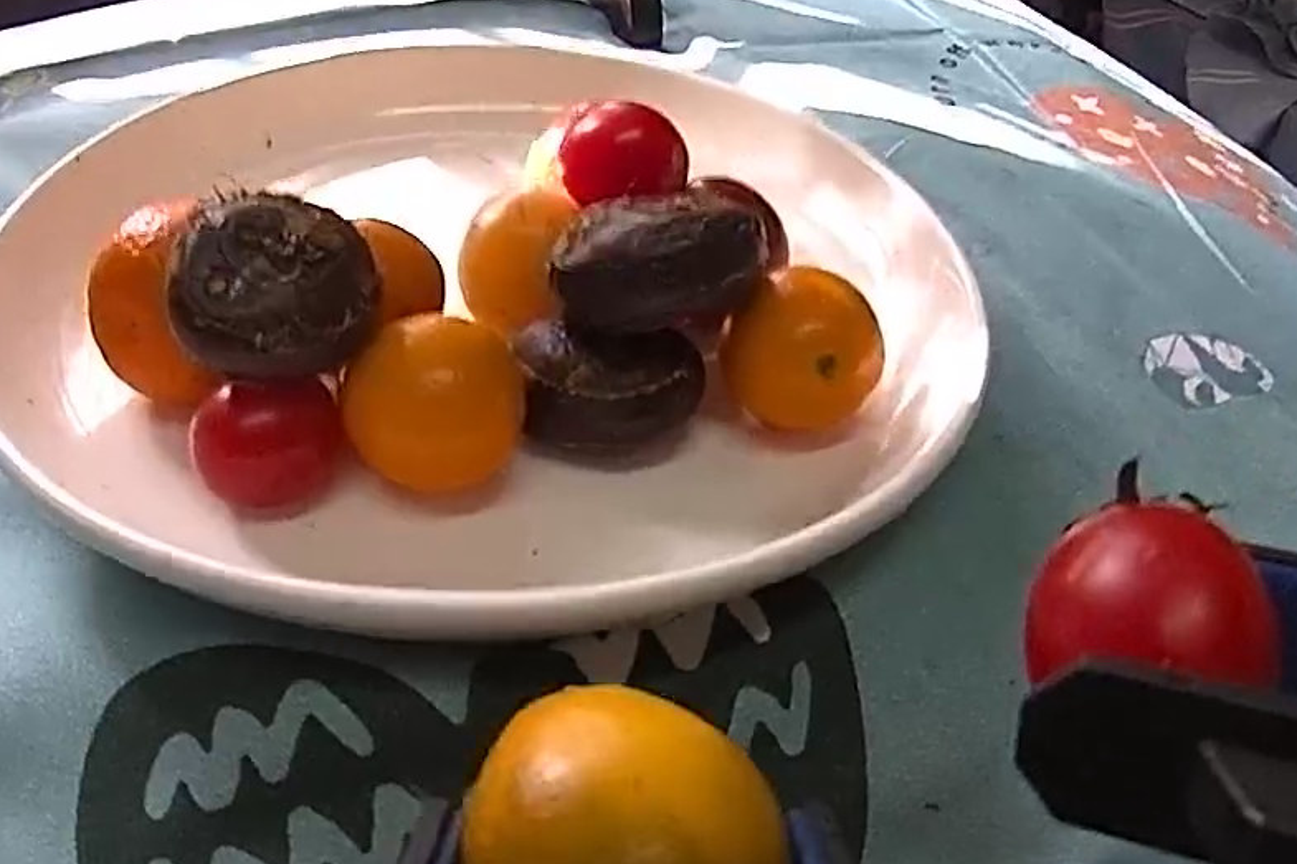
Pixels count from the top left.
Given that the white plate at pixel x=405, y=134 won't move, must the red tomato at pixel x=1159, y=582 go left or right to reach it?

left

Is the yellow-orange tomato at pixel x=433, y=395 sitting left or right of the red tomato at pixel x=1159, y=582 in the photo?

left

In the image, going from the red tomato at pixel x=1159, y=582 to the yellow-orange tomato at pixel x=433, y=395, is the direction up or down?

up

To get the red tomato at pixel x=1159, y=582 to the white plate at pixel x=405, y=134, which way does it have to go in the frame: down or up?

up

The yellow-orange tomato at pixel x=433, y=395 is fixed. To meet it, should the red tomato at pixel x=1159, y=582 go farther from the camera or closer to the camera? Reply with one of those two words.

farther

Can you tell me if the yellow-orange tomato at pixel x=433, y=395 is narrow enough for a gripper that opens to 0.02 metres? Answer yes or no.

No

Seen from the camera, does the red tomato at pixel x=1159, y=582 appear farther or closer than the white plate at pixel x=405, y=134?

closer

